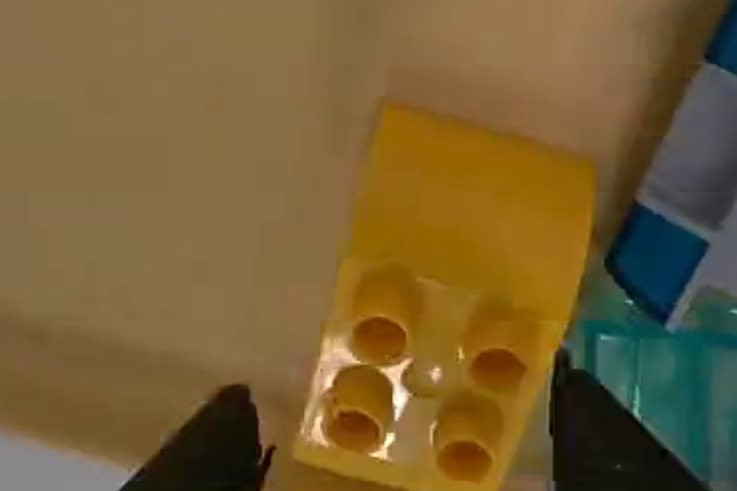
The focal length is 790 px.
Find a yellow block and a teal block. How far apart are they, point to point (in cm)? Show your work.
Yellow block: at (451, 301), depth ≈ 10.7 cm
Teal block: at (705, 419), depth ≈ 11.4 cm
Offset across the image ≈ 4.3 cm
Depth offset = 11.4 - 10.7 = 0.7 cm
Distance = √(offset across the image² + depth offset²) = √(4.3² + 0.7²) = 4.4 cm
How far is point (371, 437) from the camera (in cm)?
11.5
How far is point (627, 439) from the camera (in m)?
0.074
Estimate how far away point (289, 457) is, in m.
0.138
